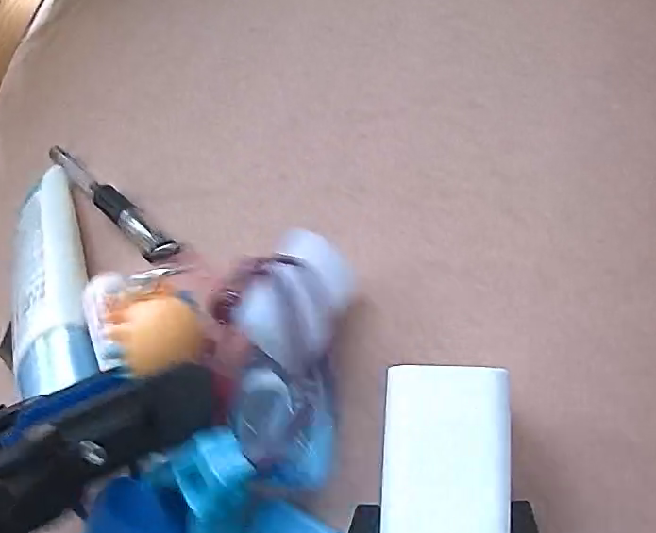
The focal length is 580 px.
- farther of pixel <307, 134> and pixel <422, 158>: Pixel <307, 134>
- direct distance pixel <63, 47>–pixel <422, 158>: 34 centimetres
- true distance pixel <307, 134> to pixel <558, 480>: 13 centimetres
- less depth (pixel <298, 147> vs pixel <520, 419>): Pixel <520, 419>
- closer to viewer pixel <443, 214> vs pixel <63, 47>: Pixel <443, 214>
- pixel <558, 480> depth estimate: 11 centimetres
